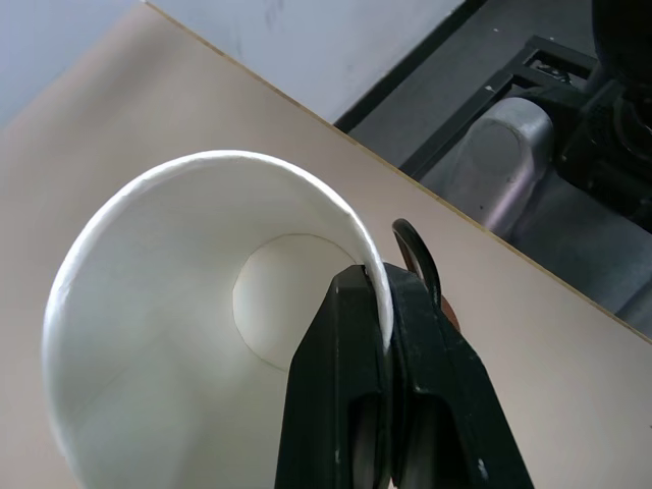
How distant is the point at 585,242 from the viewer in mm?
854

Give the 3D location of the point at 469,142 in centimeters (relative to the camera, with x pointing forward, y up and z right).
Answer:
(39.9, 10.6, 14.2)

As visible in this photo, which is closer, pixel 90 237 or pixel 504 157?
pixel 90 237

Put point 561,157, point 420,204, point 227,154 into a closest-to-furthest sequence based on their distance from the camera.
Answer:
point 227,154, point 420,204, point 561,157

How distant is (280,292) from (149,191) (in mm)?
73

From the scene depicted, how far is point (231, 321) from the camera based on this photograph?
0.146 m

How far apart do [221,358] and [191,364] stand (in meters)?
0.014

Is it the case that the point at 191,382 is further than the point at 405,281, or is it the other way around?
the point at 191,382

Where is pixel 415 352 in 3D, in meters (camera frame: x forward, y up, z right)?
(0.063, -0.016, 0.014)

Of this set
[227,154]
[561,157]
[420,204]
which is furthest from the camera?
[561,157]

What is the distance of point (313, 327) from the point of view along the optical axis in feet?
0.227

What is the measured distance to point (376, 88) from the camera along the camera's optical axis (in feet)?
3.269

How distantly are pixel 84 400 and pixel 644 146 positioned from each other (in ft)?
1.296

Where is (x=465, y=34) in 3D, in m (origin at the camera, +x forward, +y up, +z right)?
(1.005, 0.544, 0.350)

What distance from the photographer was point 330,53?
85.7cm

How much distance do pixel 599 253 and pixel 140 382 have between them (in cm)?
97.5

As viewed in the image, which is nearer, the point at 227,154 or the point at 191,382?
the point at 227,154

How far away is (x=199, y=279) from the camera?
12.7 centimetres

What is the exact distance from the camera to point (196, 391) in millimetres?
115

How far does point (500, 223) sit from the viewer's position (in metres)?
0.420

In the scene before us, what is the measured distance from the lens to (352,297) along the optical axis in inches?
2.83

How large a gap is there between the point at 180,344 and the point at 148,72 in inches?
16.40
